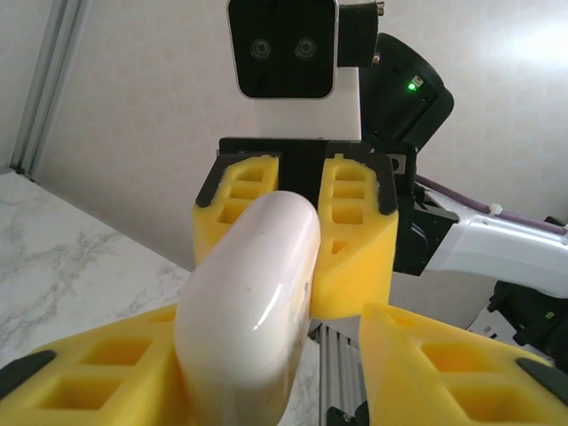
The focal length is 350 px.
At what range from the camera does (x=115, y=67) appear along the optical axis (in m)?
0.64

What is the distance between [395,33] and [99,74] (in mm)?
541

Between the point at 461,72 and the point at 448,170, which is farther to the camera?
the point at 448,170

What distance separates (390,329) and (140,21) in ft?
2.29

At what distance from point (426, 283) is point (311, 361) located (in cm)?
29.1

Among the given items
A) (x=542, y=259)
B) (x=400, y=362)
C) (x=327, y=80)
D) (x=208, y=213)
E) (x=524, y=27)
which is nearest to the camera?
(x=400, y=362)

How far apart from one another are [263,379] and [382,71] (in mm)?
200

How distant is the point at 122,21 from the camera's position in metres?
0.61

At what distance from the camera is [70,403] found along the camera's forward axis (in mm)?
55

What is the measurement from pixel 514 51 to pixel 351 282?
66.7cm

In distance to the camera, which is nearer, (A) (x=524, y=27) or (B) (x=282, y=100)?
(B) (x=282, y=100)

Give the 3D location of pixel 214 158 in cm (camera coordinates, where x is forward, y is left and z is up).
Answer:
(68.3, 13.4, 10.6)

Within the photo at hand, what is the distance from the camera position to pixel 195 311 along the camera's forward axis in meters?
0.06

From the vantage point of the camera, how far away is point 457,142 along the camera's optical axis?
63.4 cm

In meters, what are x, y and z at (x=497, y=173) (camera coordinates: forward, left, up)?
(0.648, -0.406, 0.073)

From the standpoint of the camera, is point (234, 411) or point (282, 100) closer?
point (234, 411)

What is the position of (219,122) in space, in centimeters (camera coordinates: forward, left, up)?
(65.7, 11.9, 17.0)

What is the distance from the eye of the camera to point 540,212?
667 mm

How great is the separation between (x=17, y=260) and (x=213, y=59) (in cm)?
45.3

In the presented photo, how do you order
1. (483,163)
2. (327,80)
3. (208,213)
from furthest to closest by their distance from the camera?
(483,163) > (327,80) > (208,213)

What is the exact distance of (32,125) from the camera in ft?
2.20

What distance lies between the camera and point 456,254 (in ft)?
0.94

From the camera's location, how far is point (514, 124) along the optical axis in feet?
2.01
